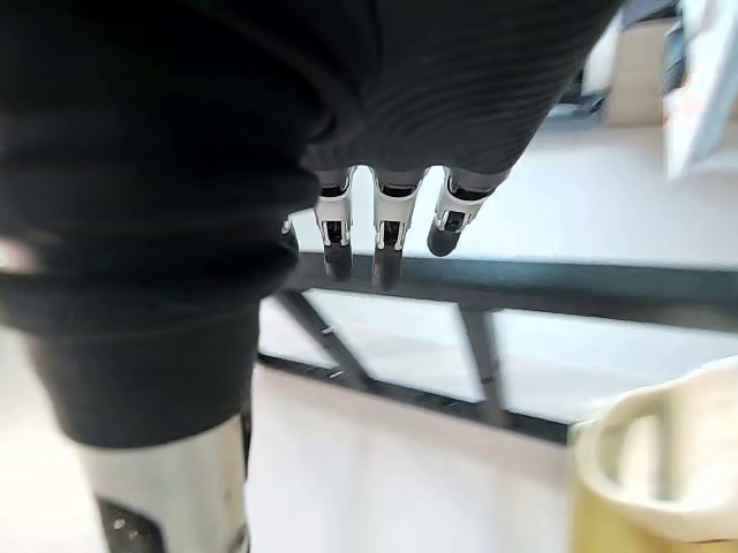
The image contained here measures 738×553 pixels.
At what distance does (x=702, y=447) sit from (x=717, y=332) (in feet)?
0.33

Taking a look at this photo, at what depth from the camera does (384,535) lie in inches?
16.45

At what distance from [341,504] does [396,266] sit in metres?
0.41

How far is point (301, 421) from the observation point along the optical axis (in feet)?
1.80

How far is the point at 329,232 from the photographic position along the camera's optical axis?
15.0 cm

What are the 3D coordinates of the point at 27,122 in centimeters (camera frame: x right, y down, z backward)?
(-3.5, -1.8, -3.6)

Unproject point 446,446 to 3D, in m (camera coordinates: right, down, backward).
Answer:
(0.111, 0.201, -0.445)

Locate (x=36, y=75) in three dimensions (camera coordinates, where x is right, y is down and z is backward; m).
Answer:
(-0.032, -0.021, -0.033)

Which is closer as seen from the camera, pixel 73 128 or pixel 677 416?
pixel 73 128

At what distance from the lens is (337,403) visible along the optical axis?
540mm

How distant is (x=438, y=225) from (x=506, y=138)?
8.2 cm

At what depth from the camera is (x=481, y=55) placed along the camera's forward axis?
0.163ft

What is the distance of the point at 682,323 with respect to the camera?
0.18 m

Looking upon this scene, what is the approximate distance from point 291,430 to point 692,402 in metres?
0.48

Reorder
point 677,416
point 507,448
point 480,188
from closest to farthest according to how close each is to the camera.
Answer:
1. point 480,188
2. point 677,416
3. point 507,448

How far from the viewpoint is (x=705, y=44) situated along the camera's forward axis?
2.130ft

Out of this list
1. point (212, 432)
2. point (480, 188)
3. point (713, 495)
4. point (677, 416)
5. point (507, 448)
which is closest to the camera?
point (212, 432)

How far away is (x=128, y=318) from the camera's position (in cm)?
4.6

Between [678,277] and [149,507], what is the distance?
11.05 inches

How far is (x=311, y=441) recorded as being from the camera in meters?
0.52

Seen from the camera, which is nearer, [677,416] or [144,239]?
[144,239]

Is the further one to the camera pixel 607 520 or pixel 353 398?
pixel 353 398

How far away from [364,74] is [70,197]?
1.60 inches
